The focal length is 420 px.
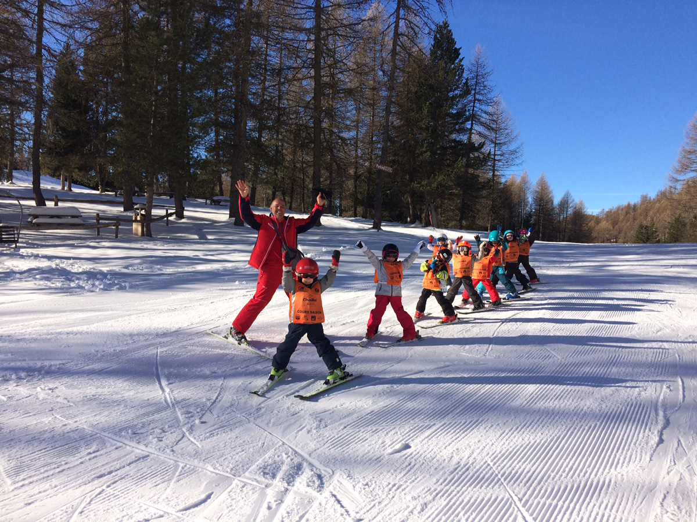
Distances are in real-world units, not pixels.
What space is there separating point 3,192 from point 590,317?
3012 centimetres

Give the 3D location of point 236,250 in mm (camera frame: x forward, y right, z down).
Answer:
(13344, -3567, -324)

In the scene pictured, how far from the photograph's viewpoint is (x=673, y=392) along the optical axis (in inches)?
161

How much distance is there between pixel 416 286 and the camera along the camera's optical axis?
9836mm

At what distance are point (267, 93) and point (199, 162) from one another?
20.9ft

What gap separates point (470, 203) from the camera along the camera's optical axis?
3438 centimetres

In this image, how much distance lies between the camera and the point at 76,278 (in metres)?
8.91

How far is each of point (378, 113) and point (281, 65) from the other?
9651 mm

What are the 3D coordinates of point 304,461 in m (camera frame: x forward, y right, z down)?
(2.96, -0.31, 1.43)

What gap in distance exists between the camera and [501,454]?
3.08m

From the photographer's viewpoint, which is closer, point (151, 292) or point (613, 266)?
point (151, 292)

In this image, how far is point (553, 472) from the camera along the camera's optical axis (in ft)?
9.43

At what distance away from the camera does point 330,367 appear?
4270mm

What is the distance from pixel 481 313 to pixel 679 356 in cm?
282

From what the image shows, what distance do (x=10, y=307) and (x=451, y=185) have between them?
23.6 metres

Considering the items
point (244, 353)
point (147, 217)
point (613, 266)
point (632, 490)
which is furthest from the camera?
point (147, 217)

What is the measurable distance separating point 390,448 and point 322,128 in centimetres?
1736

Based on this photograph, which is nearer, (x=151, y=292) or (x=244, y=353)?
(x=244, y=353)

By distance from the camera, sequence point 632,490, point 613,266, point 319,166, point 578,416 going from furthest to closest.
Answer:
point 319,166
point 613,266
point 578,416
point 632,490

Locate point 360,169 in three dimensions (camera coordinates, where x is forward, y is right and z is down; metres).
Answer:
(33.84, 1.01, -7.45)

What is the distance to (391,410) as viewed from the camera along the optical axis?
3.76 metres

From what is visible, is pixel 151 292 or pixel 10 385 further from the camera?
pixel 151 292

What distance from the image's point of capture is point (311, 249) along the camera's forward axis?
45.1ft
